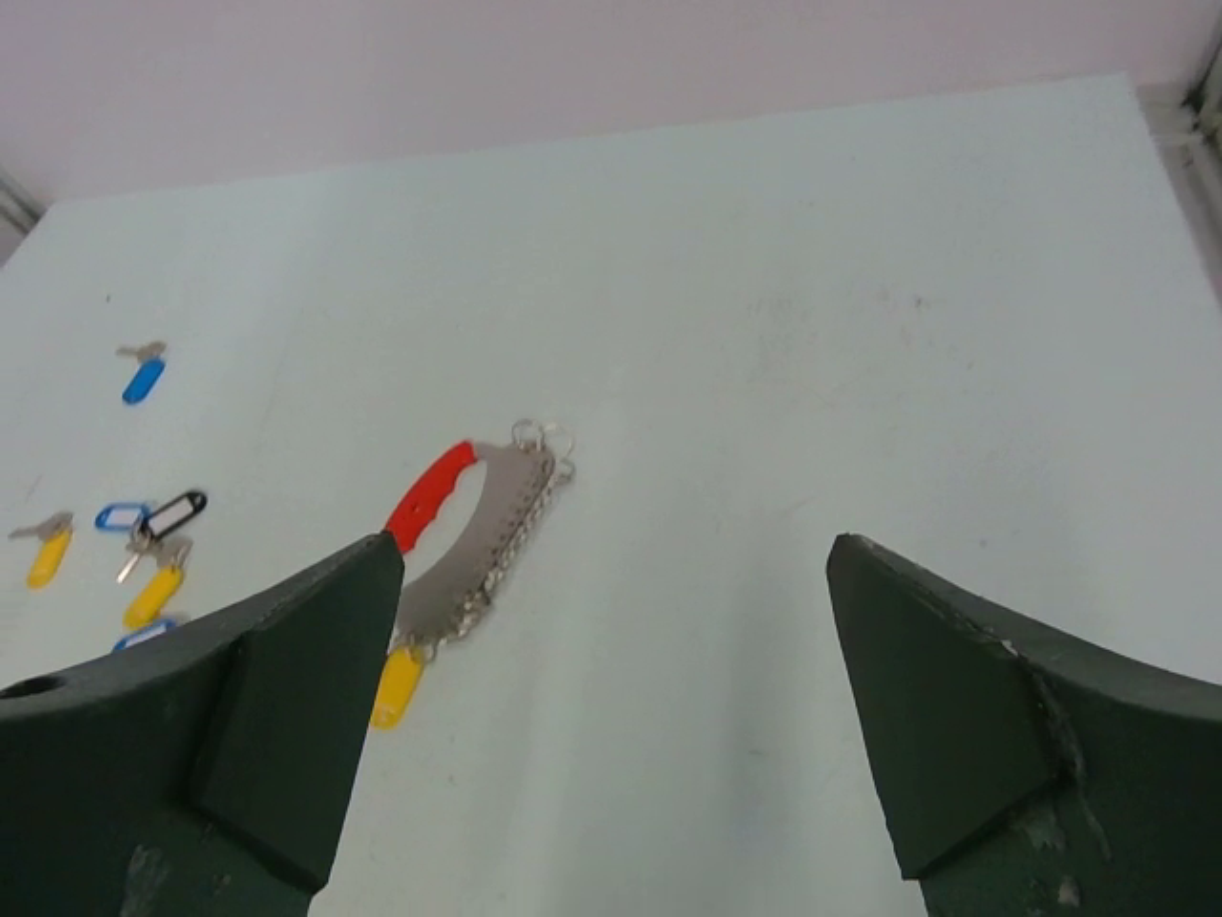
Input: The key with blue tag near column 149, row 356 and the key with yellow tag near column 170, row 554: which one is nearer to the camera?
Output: the key with yellow tag
